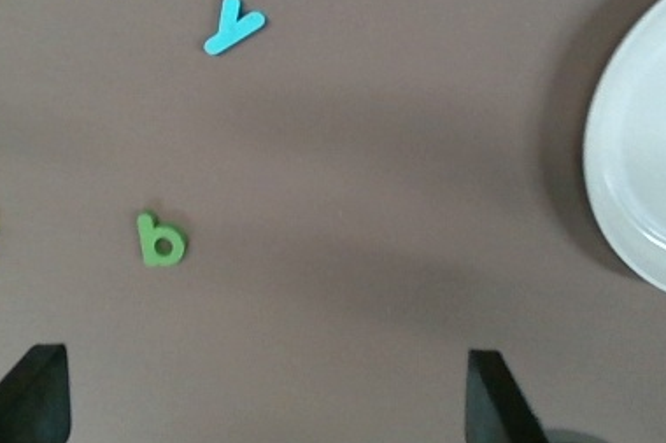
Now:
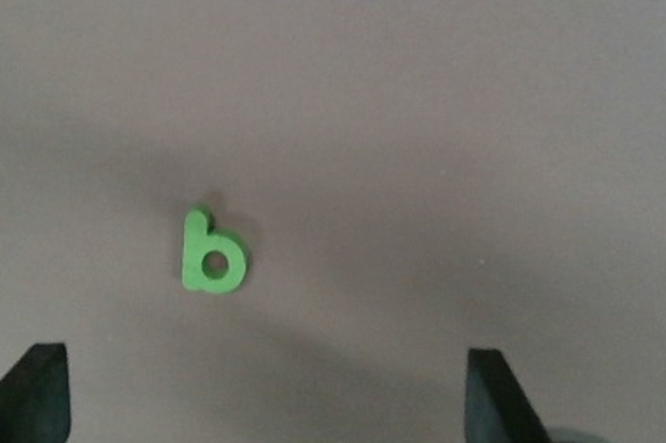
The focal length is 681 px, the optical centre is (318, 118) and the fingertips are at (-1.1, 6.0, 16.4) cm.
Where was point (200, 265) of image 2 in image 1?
[153, 248]
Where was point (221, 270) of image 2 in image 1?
[168, 249]
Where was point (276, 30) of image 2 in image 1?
[168, 89]
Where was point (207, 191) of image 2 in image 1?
[149, 199]
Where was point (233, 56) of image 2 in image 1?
[145, 110]
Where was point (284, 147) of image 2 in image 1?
[192, 162]
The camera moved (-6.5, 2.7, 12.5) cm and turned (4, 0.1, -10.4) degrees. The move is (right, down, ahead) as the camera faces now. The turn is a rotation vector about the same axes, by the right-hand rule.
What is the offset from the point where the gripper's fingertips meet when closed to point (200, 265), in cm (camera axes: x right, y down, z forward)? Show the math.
Same point in image 1: (153, 248)
Lens distortion: small
Corrected for the turn = (153, 248) rotated by (-4, -0.1, 10.4) degrees = (124, 265)
Shift in x = 124 - 200 = -76 px
Pixels from centre = 124 - 318 = -194 px
Depth = (focal length * move right - pixels from centre * move ahead) / shift = (681 * (-6.5) - (-194) * 12.5) / (-76) = (-4426.5 - (-2425)) / (-76) = -2001.5 / (-76) = 26.3 cm
Right of the camera = (x - centre x) * depth / focal length = (200 - 318) * 26.3 / 681 = -4.6 cm
Down from the camera = (y - centre y) * depth / focal length = (265 - 118) * 26.3 / 681 = 5.7 cm
Offset = (right, down, depth) - fingertips = (-4.6, 5.7, 26.3) - (-1.1, 6.0, 16.4) = (-3.5, -0.3, 9.9) cm
Between the fingers? no
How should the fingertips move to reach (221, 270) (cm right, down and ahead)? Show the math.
Same point in image 1: (168, 249)
Lens distortion: small
Corrected for the turn = (168, 249) rotated by (-4, -0.1, 10.4) degrees = (139, 269)
Shift in x = 139 - 221 = -82 px
Pixels from centre = 139 - 318 = -179 px
Depth = (focal length * move right - pixels from centre * move ahead) / shift = (681 * (-6.5) - (-179) * 12.5) / (-82) = (-4426.5 - (-2237.5)) / (-82) = -2189 / (-82) = 26.7 cm
Right of the camera = (x - centre x) * depth / focal length = (221 - 318) * 26.7 / 681 = -3.8 cm
Down from the camera = (y - centre y) * depth / focal length = (270 - 118) * 26.7 / 681 = 6.0 cm
Offset = (right, down, depth) - fingertips = (-3.8, 6.0, 26.7) - (-1.1, 6.0, 16.4) = (-2.7, 0.0, 10.3) cm
Between the fingers? no
